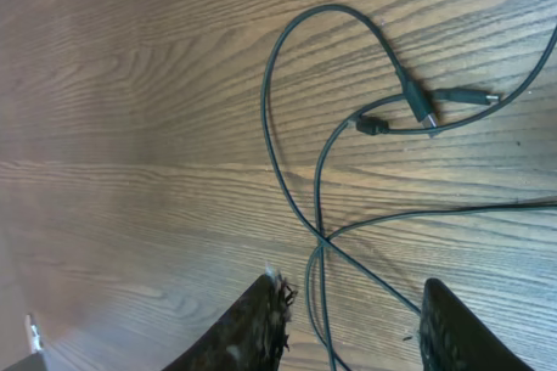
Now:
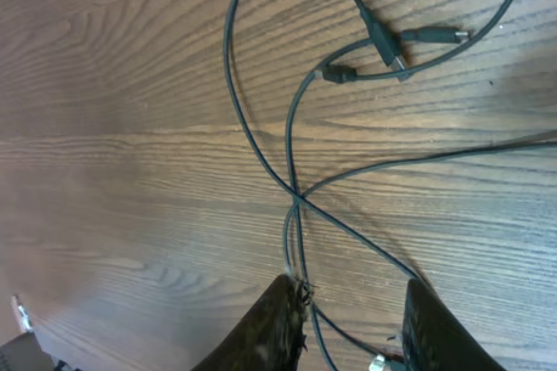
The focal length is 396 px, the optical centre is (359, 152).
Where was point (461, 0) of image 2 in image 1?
[492, 65]
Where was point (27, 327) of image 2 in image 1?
[37, 348]
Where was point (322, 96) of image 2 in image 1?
[353, 145]
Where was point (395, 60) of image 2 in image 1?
[427, 117]
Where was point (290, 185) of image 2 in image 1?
[315, 227]
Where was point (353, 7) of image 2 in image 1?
[388, 65]
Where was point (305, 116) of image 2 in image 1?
[335, 162]
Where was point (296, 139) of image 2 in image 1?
[324, 183]
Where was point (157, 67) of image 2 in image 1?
[195, 106]
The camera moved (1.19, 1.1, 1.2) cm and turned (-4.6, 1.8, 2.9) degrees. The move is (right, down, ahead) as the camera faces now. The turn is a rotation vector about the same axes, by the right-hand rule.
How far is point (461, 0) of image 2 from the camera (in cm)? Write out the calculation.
Same point in image 1: (492, 65)
Lens distortion: small
Without the rotation = (492, 65) rotated by (4.6, -1.8, -2.9) degrees = (476, 26)
Disparity in y = 26 - 0 = 26 px
Pixels from centre = 26 - 152 = -126 px
Depth = (focal length × move down - pixels from centre × move ahead) / disparity = (396 × 1.1 - (-126) × 1.2) / 26 = (435.6 - (-151.2)) / 26 = 586.8 / 26 = 22.6 cm
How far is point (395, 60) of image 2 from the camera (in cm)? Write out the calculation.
Same point in image 1: (427, 117)
Lens distortion: small
Without the rotation = (427, 117) rotated by (4.6, -1.8, -2.9) degrees = (412, 82)
Disparity in y = 82 - 60 = 22 px
Pixels from centre = 82 - 152 = -70 px
Depth = (focal length × move down - pixels from centre × move ahead) / disparity = (396 × 1.1 - (-70) × 1.2) / 22 = (435.6 - (-84)) / 22 = 519.6 / 22 = 23.6 cm
